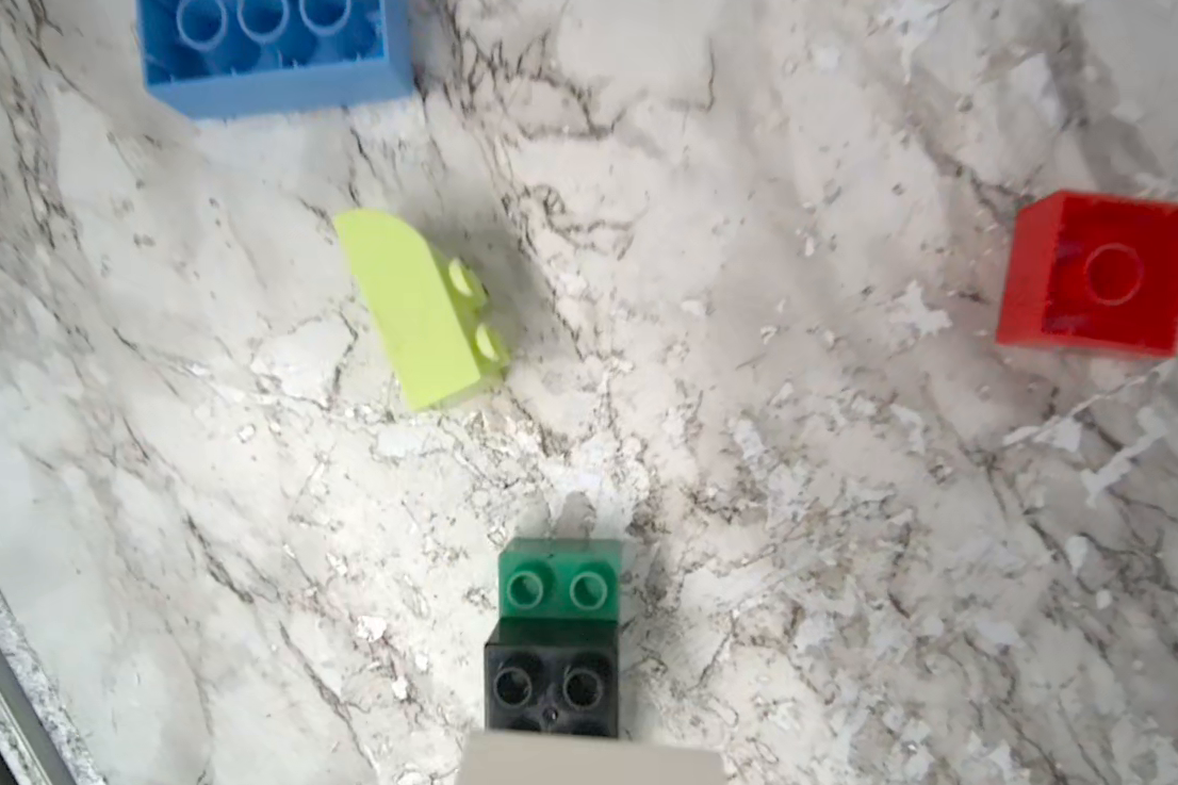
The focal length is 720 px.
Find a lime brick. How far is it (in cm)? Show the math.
Pixel: (425, 319)
Edge pixels: (373, 319), (474, 276)
Size in pixels = sqrt((474 - 373)**2 + (319 - 276)**2) = 110 px
Real size ~ 2.6 cm
Distance = focal length * real size / size in pixels = 720 * 2.6 / 110 = 17.0 cm
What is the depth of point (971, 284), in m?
0.187
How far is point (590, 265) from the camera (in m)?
0.196
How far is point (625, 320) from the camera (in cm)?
19.6
